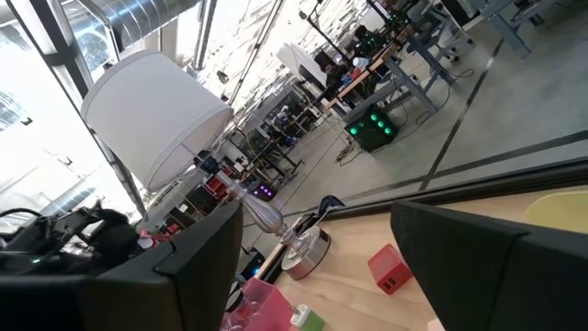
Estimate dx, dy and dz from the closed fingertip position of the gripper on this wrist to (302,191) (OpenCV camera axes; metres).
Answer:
(0.134, 0.426, 4.757)

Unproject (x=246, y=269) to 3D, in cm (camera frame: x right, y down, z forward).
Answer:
(-41.8, 93.6, 264.3)

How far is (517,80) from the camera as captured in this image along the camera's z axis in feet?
7.57

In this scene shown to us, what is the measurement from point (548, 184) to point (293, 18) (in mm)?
4820

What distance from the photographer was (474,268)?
67 millimetres

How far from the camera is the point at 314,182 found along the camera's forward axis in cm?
469.7

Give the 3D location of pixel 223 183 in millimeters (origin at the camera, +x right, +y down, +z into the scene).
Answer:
(-154, 42, 657)

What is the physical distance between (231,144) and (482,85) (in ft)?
11.69

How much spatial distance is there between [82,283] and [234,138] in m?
5.02

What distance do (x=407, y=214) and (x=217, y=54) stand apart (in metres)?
4.98

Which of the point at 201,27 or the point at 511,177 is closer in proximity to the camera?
the point at 511,177

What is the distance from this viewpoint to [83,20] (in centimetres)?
216.5

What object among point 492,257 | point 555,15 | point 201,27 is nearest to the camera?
point 492,257

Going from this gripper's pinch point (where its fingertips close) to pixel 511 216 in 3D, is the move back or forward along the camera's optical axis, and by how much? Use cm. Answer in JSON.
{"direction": "forward", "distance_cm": 22.5}

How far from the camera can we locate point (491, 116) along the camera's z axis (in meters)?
2.23

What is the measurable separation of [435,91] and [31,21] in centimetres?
364.8

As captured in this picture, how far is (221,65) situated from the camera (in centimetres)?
467.7

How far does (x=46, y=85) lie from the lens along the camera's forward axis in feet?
9.33

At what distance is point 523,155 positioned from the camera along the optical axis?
1660 millimetres

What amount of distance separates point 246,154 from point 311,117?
1289mm

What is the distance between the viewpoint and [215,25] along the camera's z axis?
3969 mm

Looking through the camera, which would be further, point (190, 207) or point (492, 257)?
point (190, 207)

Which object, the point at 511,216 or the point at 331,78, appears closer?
the point at 511,216

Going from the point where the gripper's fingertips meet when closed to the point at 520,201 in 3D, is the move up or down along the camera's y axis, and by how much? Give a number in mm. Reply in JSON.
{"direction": "down", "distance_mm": 25}

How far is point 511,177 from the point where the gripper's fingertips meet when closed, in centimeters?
35.3

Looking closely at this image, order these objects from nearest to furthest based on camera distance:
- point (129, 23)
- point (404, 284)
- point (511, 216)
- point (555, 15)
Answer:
point (511, 216)
point (404, 284)
point (129, 23)
point (555, 15)

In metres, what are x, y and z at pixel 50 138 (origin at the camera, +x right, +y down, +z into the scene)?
(-2.843, -0.303, 3.458)
